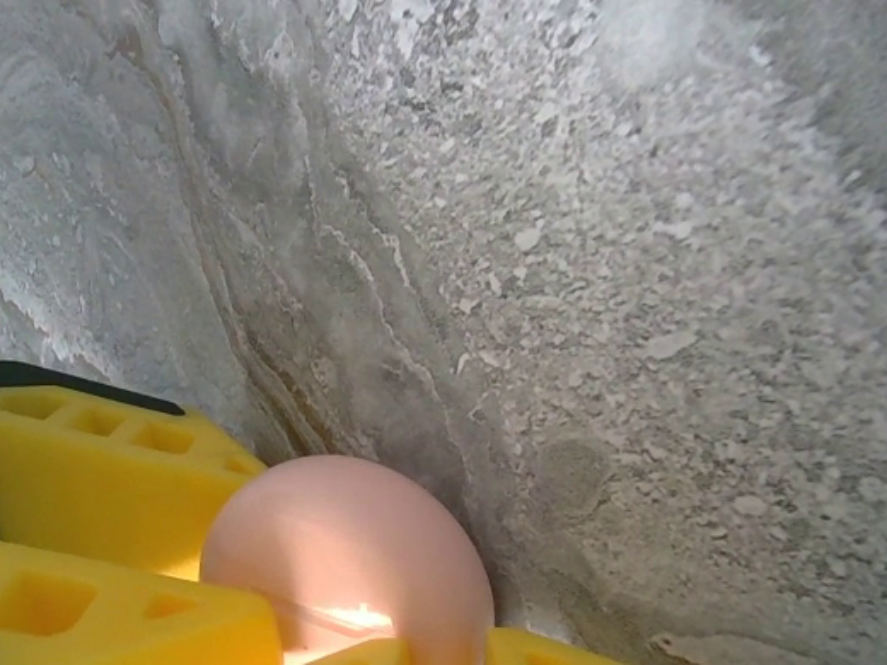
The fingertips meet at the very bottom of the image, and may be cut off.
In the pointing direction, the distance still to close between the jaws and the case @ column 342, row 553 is 0.6 centimeters.
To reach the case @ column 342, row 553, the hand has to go left.
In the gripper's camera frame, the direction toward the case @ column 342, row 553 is up.
